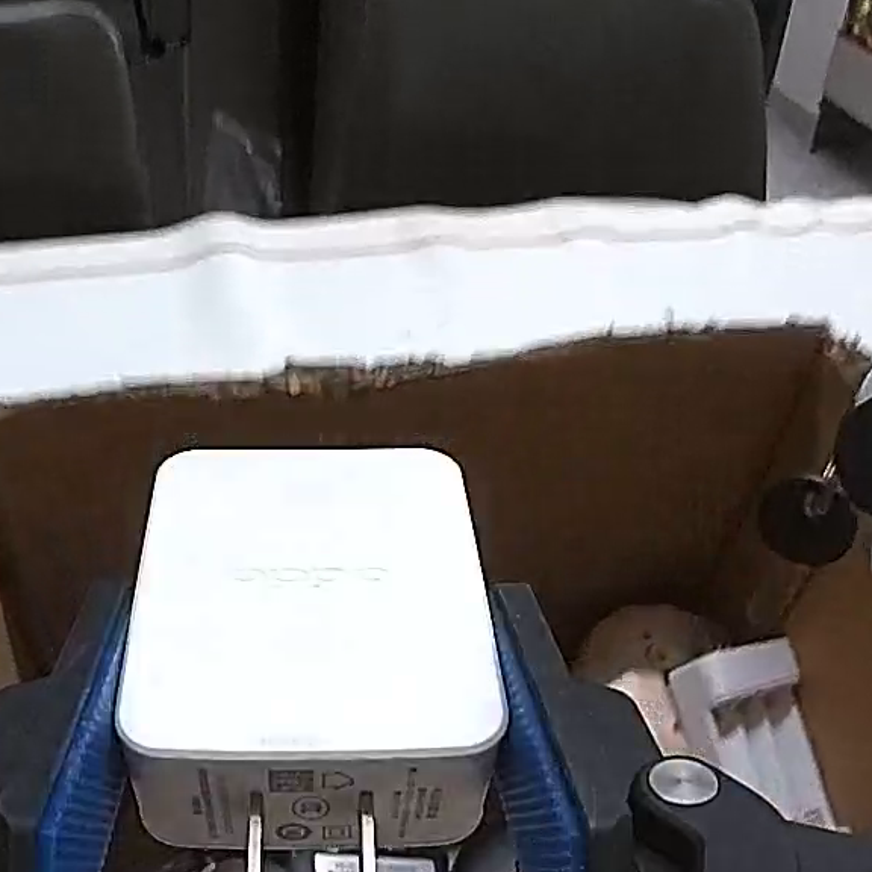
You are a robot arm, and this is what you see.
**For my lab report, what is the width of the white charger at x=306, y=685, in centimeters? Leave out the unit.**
4.2

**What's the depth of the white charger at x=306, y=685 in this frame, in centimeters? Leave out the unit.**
9.6

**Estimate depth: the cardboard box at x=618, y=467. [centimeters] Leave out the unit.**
24.3

